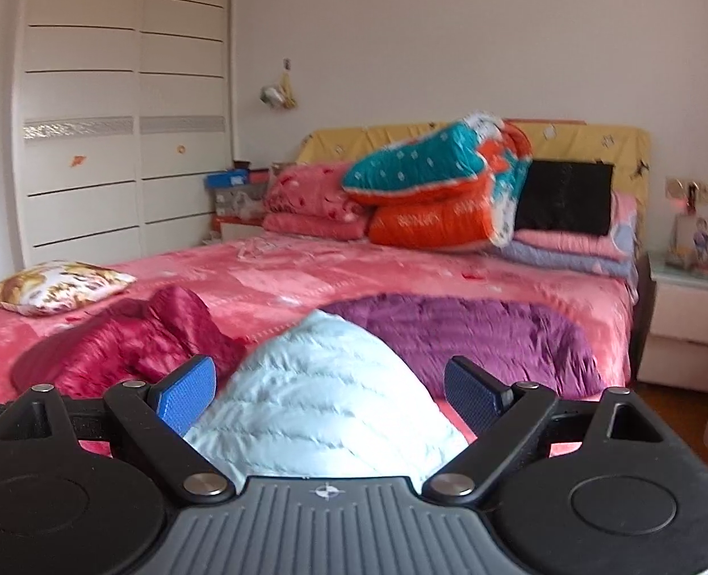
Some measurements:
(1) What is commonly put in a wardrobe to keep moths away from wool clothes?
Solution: Cedar blocks or lavender sachets
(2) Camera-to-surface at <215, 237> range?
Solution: 2.82 metres.
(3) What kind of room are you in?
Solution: You are in a bedroom.
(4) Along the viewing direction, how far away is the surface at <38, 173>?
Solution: 1.86 metres.
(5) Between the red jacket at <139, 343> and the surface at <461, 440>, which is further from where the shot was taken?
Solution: The red jacket at <139, 343>.
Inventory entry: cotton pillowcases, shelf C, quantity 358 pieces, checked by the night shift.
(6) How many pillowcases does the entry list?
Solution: 358 pieces
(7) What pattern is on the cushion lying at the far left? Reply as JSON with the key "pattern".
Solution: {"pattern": "floral"}
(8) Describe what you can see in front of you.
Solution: Beyond the two black gripper fingers, three puffy quilted items in dark red, pale blue and purple lie on a large bed with pillows and bedding piled at its head, between a white wardrobe and a bedside cabinet.
